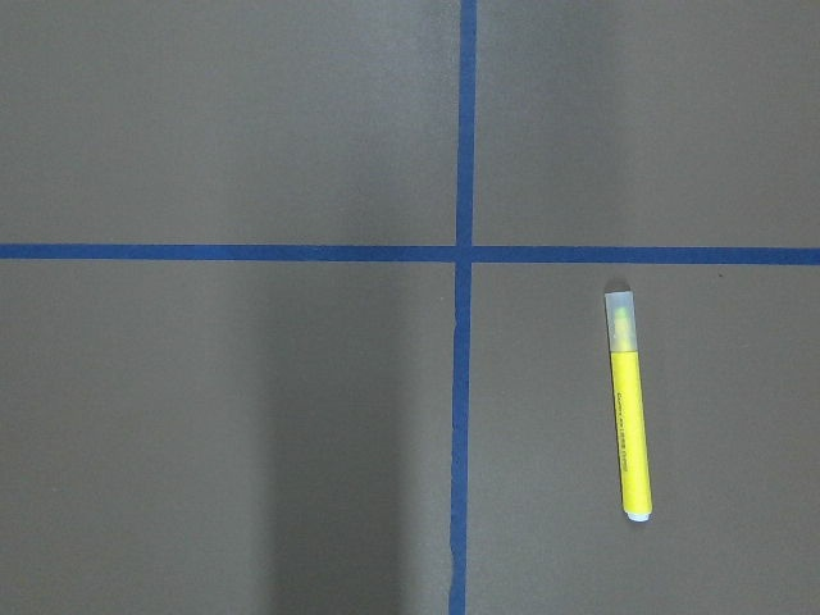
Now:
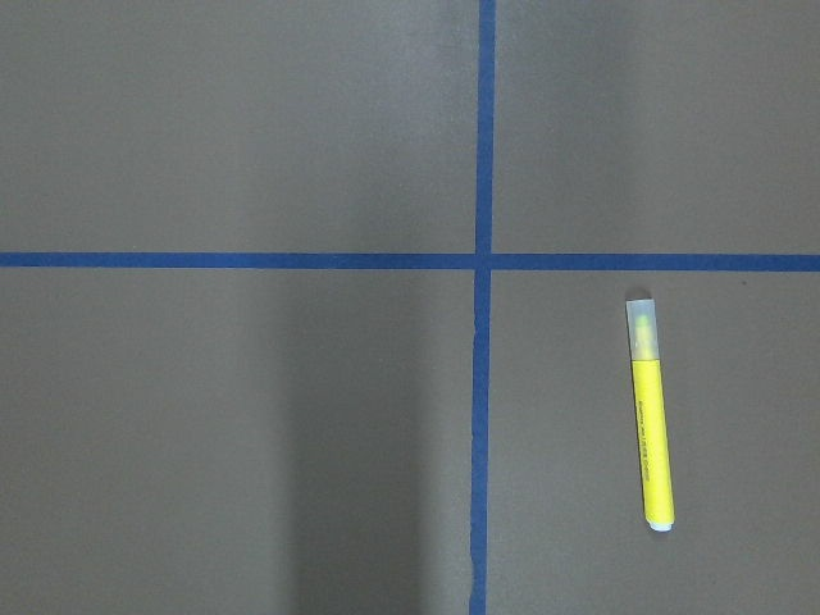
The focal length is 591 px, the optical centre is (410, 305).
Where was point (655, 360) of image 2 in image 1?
[633, 352]
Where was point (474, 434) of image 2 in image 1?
[455, 427]
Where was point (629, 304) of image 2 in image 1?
[608, 296]
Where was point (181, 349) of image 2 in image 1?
[159, 341]
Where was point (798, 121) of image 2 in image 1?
[775, 115]
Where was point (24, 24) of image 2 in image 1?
[0, 12]
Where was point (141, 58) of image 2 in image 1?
[119, 47]
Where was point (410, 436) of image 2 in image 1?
[391, 428]
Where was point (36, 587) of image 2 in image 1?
[11, 583]
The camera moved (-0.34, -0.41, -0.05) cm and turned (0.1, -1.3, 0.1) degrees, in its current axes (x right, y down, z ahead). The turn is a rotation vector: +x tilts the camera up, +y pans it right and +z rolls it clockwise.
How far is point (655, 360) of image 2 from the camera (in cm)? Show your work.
Match in image 1: (633, 352)
Lens distortion: small
Corrected for the turn = (633, 352) rotated by (-0.1, 1.3, -0.1) degrees = (649, 353)
Disparity in y = 353 - 360 = -7 px, too small to triangulate
Depth ~ 34.4 cm
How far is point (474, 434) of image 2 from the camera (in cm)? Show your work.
Match in image 1: (455, 427)
Lens distortion: small
Corrected for the turn = (455, 427) rotated by (-0.1, 1.3, -0.1) degrees = (469, 428)
Disparity in y = 428 - 434 = -6 px, too small to triangulate
Depth ~ 36.6 cm
